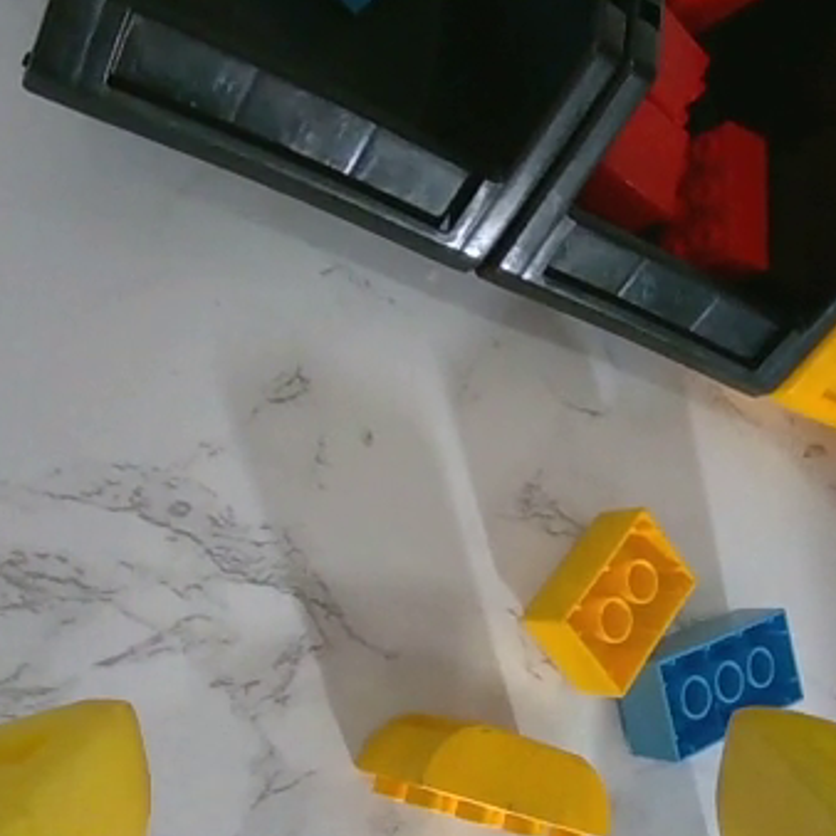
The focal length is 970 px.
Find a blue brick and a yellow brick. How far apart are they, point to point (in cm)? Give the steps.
Blue brick: at (713, 681), depth ~ 30.3 cm
Yellow brick: at (612, 594), depth ~ 28.8 cm
Gap in the image plane ~ 4.6 cm
Depth gap = 30.3 - 28.8 = 1.5 cm
Straight-line distance = sqrt(gap in the image plane**2 + depth gap**2) = sqrt(4.6**2 + 1.5**2) = 4.8 cm
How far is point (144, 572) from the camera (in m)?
0.232
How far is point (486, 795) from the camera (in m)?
0.239
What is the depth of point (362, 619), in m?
0.263
